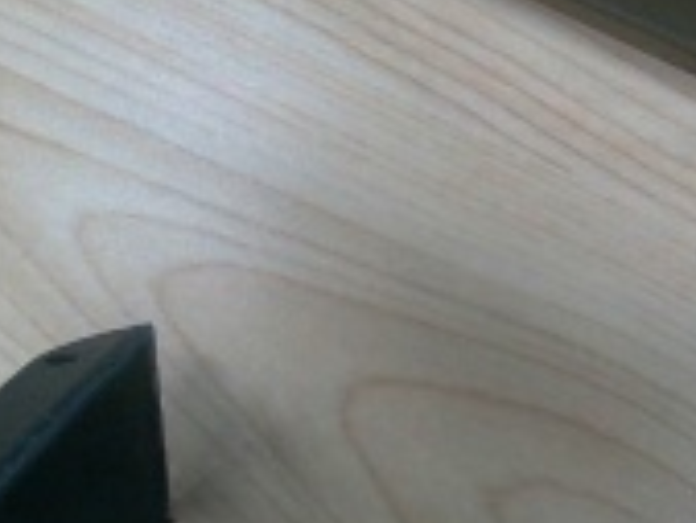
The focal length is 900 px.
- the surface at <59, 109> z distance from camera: 5.4 in
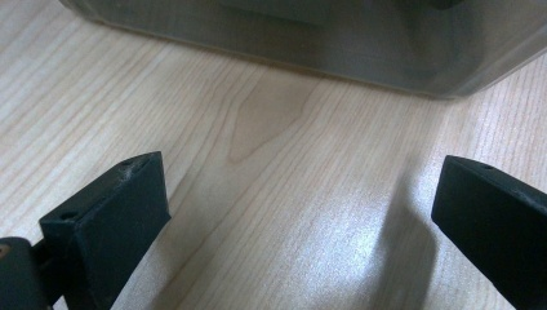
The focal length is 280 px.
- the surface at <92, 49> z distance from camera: 4.8 in
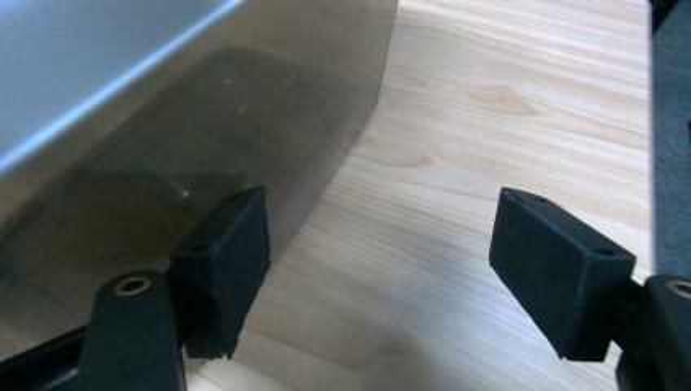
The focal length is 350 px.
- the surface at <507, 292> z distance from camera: 5.8 in
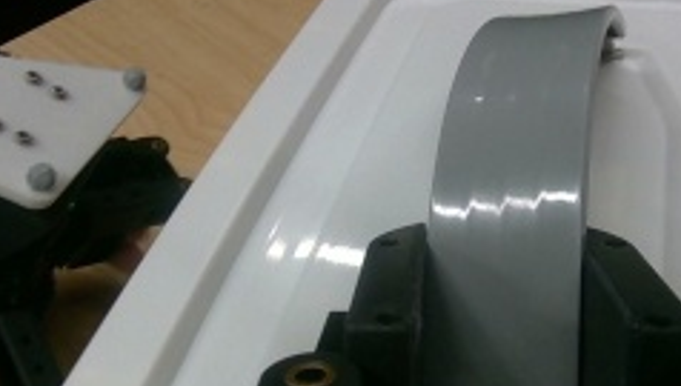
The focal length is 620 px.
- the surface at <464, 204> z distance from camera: 4.1 in
